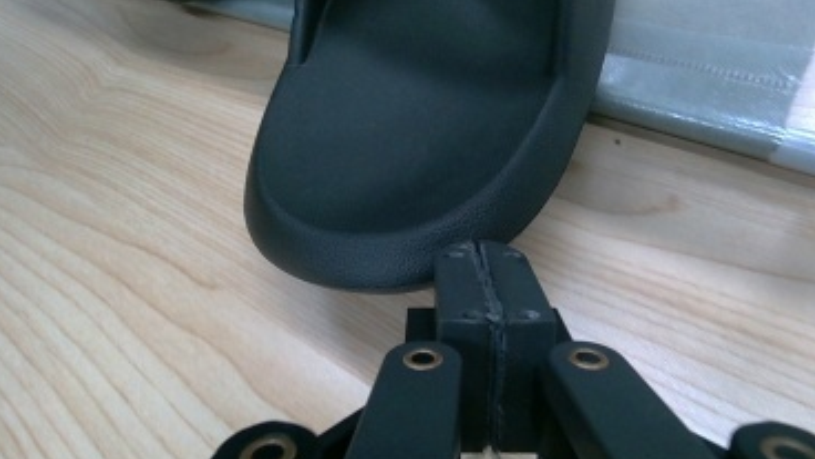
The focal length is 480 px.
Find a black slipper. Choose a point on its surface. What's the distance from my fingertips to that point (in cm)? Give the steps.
Where the fingertips would meet: at (475, 284), depth ≈ 11.2 cm
Black slipper: at (424, 120), depth ≈ 11.1 cm
Forward = object depth − fingertip depth = 11.1 − 11.2 = -0.1 cm
Right of the fingertips ≈ -1.2 cm
Down from the fingertips ≈ -3.8 cm
Total distance = √(forward² + right² + down²) = √((-0.1)² + (-1.2)² + (-3.8)²) = 4.0 cm
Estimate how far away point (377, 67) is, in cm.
12.7
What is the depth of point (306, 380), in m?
0.14
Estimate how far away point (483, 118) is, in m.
0.11
